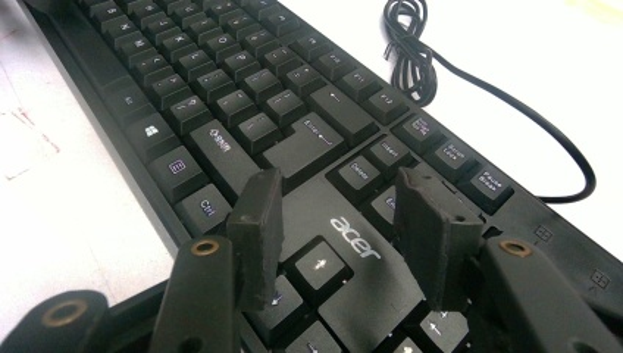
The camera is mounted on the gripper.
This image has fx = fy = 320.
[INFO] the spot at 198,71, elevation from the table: 0.02 m
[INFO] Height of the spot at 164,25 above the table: 0.02 m
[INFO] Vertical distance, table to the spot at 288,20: 0.02 m
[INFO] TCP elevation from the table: 0.03 m
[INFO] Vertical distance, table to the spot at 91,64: 0.02 m
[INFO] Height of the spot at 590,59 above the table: 0.00 m
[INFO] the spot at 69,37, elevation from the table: 0.02 m
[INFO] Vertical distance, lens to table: 0.13 m
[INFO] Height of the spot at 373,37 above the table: 0.00 m
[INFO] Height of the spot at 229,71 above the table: 0.02 m
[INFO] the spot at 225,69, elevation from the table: 0.02 m
